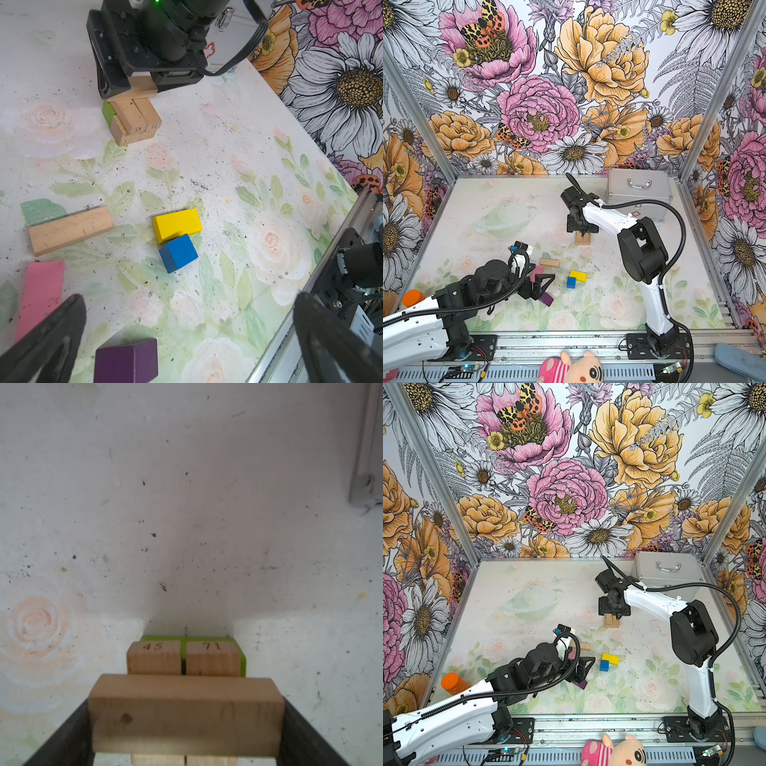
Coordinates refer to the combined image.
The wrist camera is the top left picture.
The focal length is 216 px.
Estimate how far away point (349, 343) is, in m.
0.07
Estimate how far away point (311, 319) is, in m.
0.09
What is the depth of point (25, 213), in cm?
22.2
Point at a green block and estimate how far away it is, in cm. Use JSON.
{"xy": [108, 111], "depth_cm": 30.5}
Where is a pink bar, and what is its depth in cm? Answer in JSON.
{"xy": [42, 291], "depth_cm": 18.9}
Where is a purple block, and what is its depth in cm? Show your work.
Position in the image: (125, 362)
Opposite edges: (95, 360), (157, 360)
Size in pixels = 157 - 95 = 62 px
Actual size ≈ 5.6 cm
Distance from the camera = focal length * actual size / size in pixels = 216 * 5.6 / 62 = 19.5 cm
